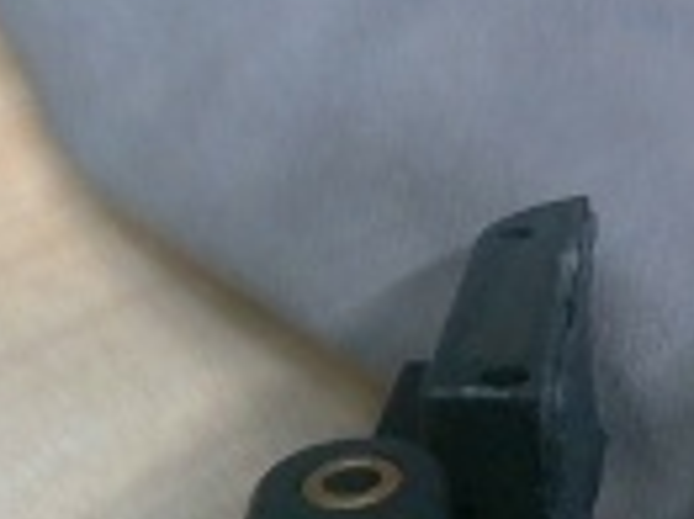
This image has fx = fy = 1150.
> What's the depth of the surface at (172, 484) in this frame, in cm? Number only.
12.1
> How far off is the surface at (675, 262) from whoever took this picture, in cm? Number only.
10.8
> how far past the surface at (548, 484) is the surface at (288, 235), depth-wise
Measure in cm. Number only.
3.7
